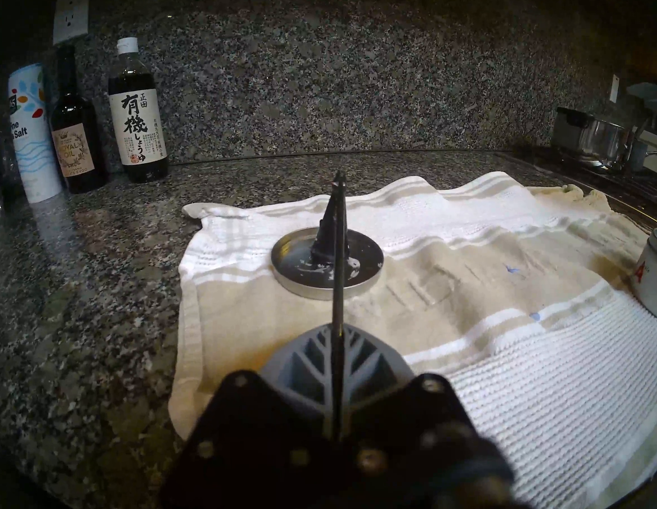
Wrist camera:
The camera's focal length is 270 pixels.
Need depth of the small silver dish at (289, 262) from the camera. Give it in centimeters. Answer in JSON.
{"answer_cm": 19.6}
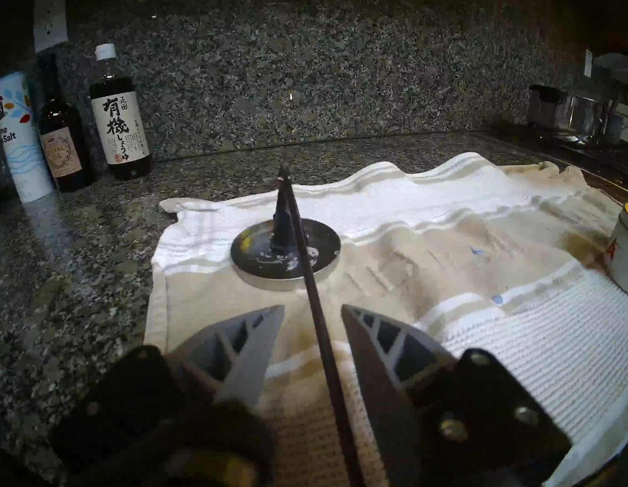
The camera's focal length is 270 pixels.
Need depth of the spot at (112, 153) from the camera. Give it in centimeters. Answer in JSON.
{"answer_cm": 35.0}
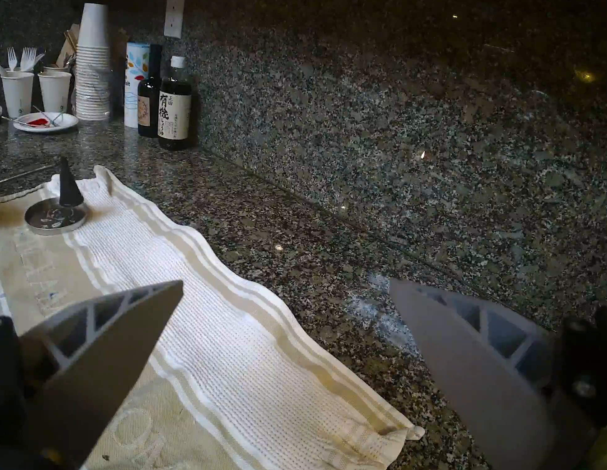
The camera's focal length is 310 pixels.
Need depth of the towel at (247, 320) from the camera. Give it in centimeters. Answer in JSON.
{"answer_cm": 29.9}
